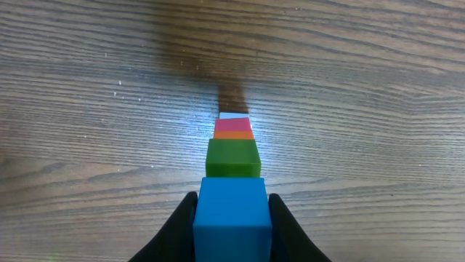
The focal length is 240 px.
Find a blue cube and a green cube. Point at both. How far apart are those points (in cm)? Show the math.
Blue cube: pixel (233, 220), depth: about 8.1 cm
Green cube: pixel (233, 157), depth: about 11.8 cm
Difference in the image plane: about 1.8 cm
Depth difference = 11.8 - 8.1 = 3.7 cm
Total distance = sqrt(difference in the image plane^2 + depth difference^2) = sqrt(1.8^2 + 3.7^2) = 4.1 cm
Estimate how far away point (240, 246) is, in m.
0.08
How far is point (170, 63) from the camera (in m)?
0.19
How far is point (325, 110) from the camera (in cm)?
21.0
